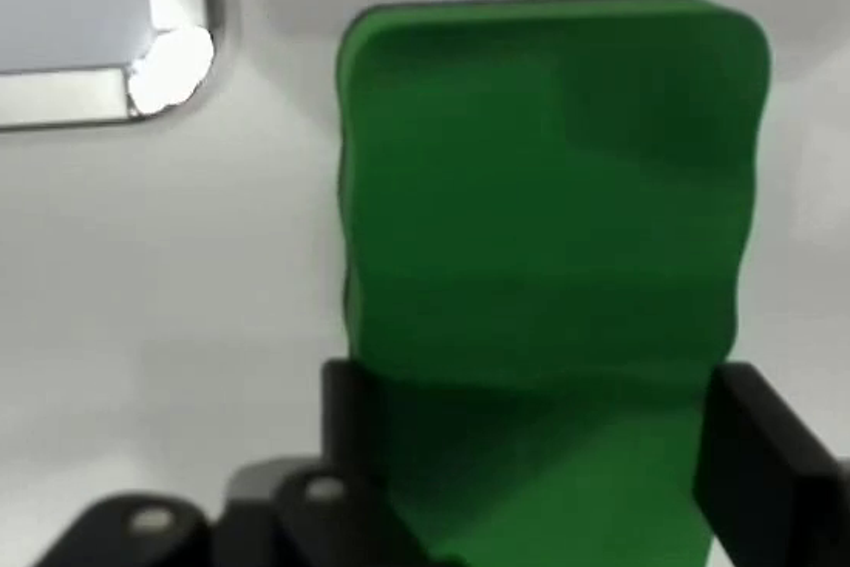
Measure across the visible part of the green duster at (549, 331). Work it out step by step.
Real size ≈ 5.6 cm
Opposite edges: (348, 335), (736, 329)
Apparent size = √((736 − 348)² + (335 − 329)²) = 388 px
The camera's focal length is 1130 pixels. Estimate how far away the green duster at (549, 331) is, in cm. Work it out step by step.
Distance from the camera = focal length × real size ÷ apparent size = 1130 × 5.6 ÷ 388 = 16.3 cm
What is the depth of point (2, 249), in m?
0.262
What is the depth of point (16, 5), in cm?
23.8
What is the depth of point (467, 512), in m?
0.171
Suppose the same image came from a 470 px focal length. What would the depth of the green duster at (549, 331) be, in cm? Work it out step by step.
Distance from the camera = focal length × real size ÷ apparent size = 470 × 5.6 ÷ 388 = 6.8 cm
